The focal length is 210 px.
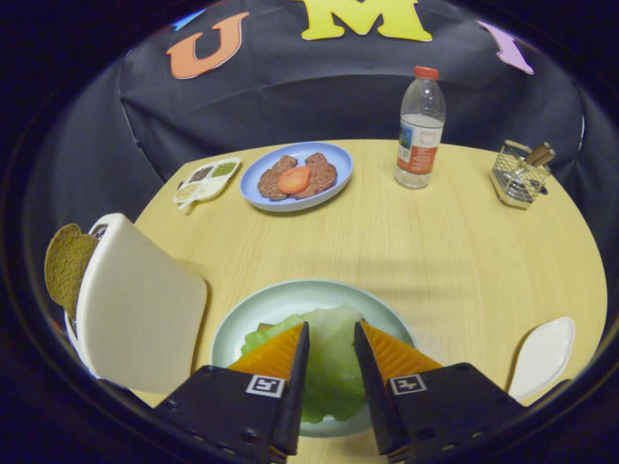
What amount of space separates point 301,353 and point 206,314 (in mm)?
180

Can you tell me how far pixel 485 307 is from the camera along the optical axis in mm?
158

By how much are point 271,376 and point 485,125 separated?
2.595 ft

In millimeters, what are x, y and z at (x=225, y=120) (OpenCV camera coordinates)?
(-283, -410, 539)

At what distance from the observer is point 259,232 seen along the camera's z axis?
306mm

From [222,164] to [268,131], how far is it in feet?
0.702

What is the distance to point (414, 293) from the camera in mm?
197

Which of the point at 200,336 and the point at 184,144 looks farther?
the point at 184,144

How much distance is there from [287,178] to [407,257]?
23.9cm

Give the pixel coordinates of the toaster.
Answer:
(133, 309)

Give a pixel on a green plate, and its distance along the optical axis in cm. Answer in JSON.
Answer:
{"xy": [275, 303], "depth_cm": 20.9}

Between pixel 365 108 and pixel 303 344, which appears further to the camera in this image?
pixel 365 108

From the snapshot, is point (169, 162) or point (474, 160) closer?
point (474, 160)

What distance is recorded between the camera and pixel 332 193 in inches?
12.08

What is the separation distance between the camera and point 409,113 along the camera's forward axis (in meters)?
0.211

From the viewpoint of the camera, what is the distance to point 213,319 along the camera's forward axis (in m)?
0.216

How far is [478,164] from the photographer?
0.329 m

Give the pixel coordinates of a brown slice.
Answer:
(67, 264)

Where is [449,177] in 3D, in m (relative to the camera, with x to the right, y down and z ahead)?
(0.266, -0.124, 0.321)

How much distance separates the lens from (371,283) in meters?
0.218
